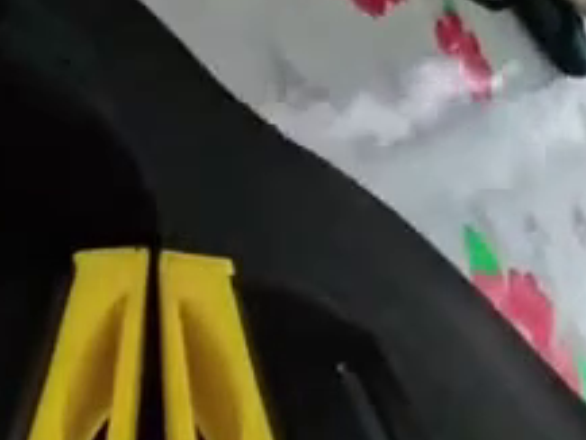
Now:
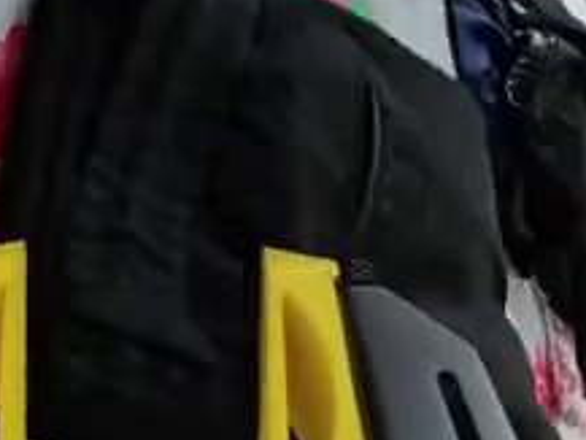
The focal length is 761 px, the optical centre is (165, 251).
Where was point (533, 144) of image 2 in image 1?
out of view
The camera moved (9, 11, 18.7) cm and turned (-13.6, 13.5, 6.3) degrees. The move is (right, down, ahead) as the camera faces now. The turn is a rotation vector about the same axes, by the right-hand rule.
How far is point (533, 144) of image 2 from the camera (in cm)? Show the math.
Match in image 1: out of view, so can't triangulate
Depth: about 90.2 cm
